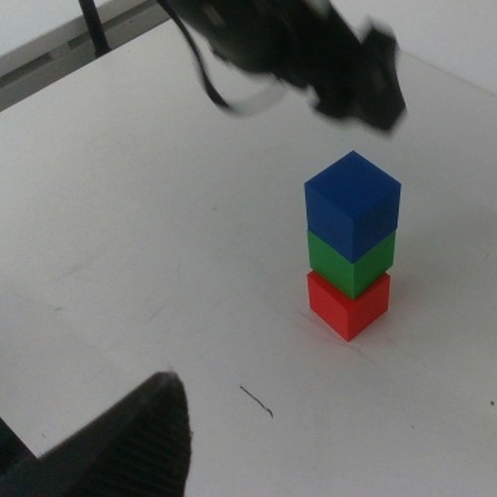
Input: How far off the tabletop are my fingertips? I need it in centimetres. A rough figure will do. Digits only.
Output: 35
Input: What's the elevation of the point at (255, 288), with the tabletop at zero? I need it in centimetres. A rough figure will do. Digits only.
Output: 0
